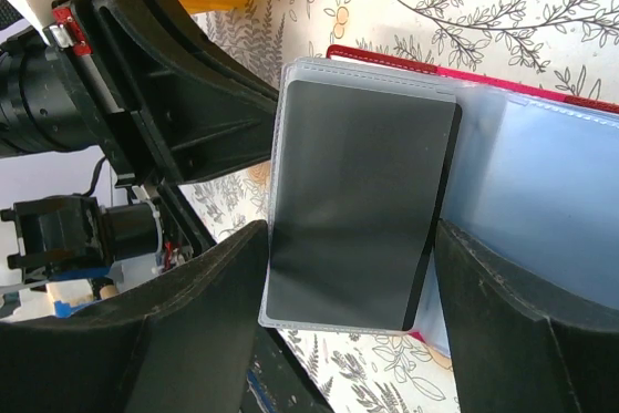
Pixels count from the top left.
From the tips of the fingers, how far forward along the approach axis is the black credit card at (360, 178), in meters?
0.006 m or so.

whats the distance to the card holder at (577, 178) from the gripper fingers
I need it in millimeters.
Looks like 73 mm.

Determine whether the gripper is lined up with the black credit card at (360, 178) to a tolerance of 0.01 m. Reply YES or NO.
NO

